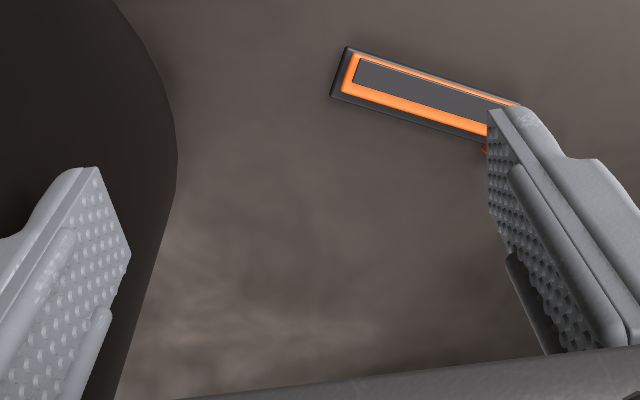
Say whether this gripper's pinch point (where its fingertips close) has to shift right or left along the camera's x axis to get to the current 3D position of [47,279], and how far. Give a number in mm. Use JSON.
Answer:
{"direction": "left", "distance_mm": 45}

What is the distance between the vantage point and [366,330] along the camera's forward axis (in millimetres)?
415

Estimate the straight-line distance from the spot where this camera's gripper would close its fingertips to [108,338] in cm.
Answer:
8.4

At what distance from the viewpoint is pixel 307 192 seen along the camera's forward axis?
0.367 m

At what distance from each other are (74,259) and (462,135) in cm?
26.8

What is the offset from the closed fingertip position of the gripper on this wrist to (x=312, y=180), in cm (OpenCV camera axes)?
(0.1, -0.8, 21.1)

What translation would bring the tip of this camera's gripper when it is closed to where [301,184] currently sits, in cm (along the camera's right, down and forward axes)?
(-0.6, -0.6, 21.1)

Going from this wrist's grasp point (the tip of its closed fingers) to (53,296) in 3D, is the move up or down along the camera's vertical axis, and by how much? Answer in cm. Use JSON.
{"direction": "down", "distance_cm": 2.3}

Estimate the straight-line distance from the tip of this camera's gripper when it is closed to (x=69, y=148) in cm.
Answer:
8.2

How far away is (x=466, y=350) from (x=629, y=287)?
0.363 meters

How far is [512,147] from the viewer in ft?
0.413

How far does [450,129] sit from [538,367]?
299 mm

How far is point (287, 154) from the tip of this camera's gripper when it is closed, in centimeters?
20.4

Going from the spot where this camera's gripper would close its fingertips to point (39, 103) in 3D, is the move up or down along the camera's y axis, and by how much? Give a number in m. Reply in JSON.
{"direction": "up", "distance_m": 0.026}

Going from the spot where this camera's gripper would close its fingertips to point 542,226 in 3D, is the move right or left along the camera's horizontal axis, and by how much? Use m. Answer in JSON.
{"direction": "right", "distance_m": 0.044}

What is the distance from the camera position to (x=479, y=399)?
0.203ft

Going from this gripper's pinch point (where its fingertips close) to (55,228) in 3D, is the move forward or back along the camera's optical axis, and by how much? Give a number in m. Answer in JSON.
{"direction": "back", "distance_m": 0.028}

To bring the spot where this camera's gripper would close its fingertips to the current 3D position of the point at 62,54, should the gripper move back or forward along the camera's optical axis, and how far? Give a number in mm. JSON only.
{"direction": "forward", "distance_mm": 65}

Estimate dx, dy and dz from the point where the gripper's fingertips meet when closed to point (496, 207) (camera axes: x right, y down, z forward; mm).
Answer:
(49, 5, -7)

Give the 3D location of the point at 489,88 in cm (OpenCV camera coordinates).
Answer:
(9.9, -6.5, 35.0)
